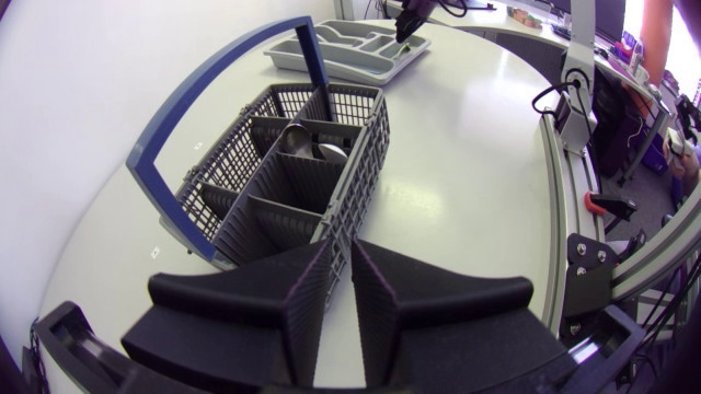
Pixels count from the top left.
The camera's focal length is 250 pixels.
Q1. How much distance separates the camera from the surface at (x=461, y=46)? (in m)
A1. 0.597 m.

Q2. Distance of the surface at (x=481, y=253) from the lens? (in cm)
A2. 24.0 cm.

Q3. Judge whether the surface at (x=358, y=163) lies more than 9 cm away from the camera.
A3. Yes.

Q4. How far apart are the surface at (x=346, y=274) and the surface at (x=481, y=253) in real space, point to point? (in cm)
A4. 15.4 cm.

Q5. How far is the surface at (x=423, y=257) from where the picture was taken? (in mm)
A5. 250 mm.

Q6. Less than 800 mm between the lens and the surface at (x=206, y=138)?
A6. Yes.

